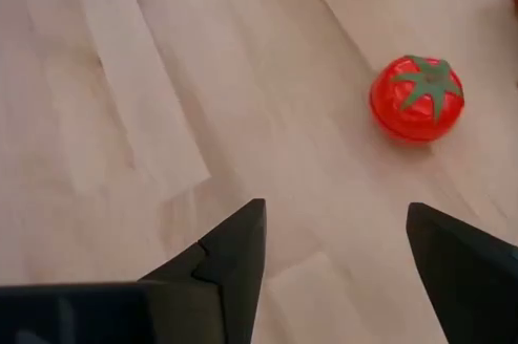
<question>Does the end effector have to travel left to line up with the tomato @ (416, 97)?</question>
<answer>No</answer>
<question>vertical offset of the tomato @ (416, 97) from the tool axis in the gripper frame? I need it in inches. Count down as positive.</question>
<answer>-0.8</answer>
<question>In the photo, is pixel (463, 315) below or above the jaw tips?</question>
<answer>Below</answer>
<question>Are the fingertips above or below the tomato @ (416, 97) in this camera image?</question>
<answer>Below</answer>
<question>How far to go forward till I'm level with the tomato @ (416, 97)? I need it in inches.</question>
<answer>3.6</answer>
